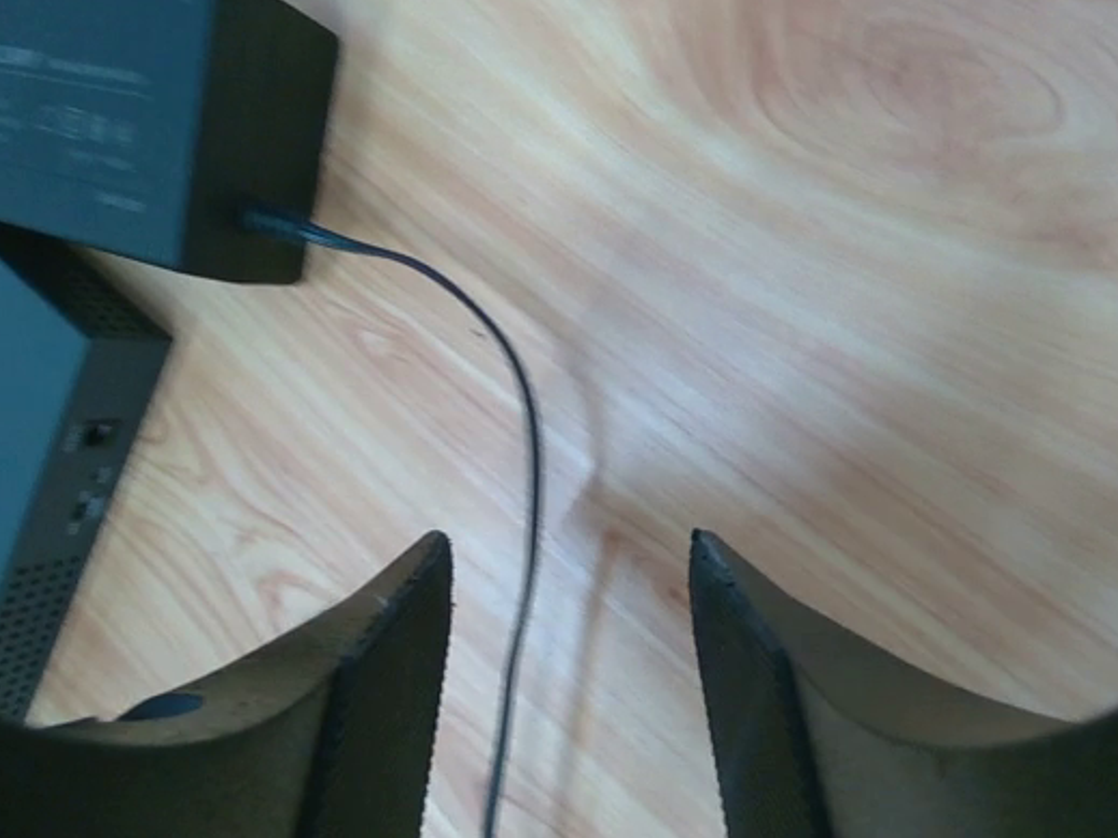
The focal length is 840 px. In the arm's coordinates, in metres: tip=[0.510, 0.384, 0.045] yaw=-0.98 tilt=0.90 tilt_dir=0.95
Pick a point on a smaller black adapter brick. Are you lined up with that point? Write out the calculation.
Smaller black adapter brick: pixel (95, 106)
Spot straight below the gripper: (616, 538)
Error right in the picture ≈ -0.101 m
Error up in the picture ≈ 0.090 m
Picture right, in the arm's axes = (cos(yaw), sin(yaw)) = (cos(-0.98), sin(-0.98)) = (0.557, -0.830)
Picture up, in the arm's axes = (-sin(yaw), cos(yaw)) = (0.830, 0.557)
Move = error right × picture right + error up × picture up = -0.101 × (0.557, -0.830) + 0.090 × (0.830, 0.557) = (0.018, 0.134) m
Target = tip + move = (0.510, 0.384) + (0.018, 0.134) = (0.528, 0.518) m
Length of the move = √(0.018² + 0.134²) = 0.135 m
Lined up (within 0.02 m)? 0.135 ≥ 0.02, so no
